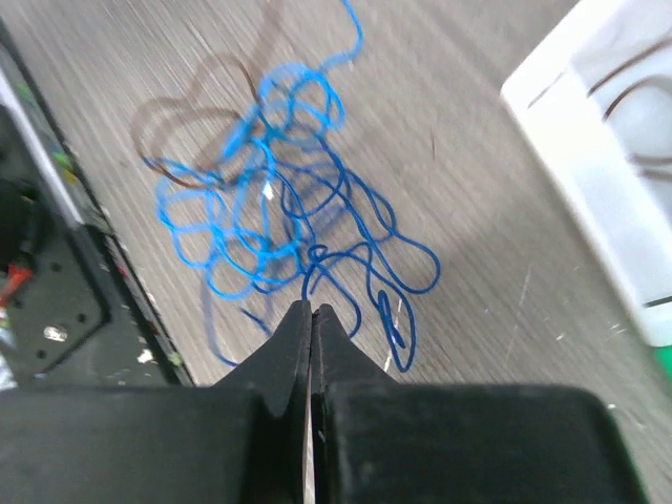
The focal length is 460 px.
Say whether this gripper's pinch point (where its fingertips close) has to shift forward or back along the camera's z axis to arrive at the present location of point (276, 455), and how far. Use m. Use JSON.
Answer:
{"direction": "back", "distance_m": 0.099}

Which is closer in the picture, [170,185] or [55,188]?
[170,185]

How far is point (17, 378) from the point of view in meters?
0.288

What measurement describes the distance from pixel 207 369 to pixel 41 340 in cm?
12.1

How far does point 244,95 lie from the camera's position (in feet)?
0.884

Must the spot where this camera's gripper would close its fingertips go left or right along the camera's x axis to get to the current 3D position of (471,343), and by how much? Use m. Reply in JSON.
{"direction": "right", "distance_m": 0.073}

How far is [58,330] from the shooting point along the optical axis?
0.281 m

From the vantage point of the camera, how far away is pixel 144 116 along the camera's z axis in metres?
0.290

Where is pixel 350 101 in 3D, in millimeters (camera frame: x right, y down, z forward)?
(8, -82, 249)

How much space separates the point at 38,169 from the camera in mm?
307

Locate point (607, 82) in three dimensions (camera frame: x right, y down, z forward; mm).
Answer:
(120, -75, 205)

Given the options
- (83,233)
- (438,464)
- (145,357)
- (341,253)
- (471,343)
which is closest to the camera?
(438,464)

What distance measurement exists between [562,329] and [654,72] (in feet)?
0.390

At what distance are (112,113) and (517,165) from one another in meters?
0.254

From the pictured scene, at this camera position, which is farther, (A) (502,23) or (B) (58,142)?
(B) (58,142)

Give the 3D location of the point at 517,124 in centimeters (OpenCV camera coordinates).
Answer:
(8.7, -6.1, 22.2)

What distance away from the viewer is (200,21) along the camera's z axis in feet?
0.935

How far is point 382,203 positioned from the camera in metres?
0.237

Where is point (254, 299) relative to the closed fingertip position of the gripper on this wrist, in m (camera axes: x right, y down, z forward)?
(-0.037, 0.007, 0.104)

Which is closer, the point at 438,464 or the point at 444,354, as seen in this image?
the point at 438,464

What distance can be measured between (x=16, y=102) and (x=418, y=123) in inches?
11.65

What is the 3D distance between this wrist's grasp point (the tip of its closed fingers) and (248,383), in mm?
69

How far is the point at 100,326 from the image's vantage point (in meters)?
0.277

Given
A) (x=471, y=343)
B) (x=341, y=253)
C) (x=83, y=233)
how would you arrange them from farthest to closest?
(x=83, y=233) → (x=341, y=253) → (x=471, y=343)

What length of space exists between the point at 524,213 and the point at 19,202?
0.298 metres

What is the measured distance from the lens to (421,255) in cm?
22.8

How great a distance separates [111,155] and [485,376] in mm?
263
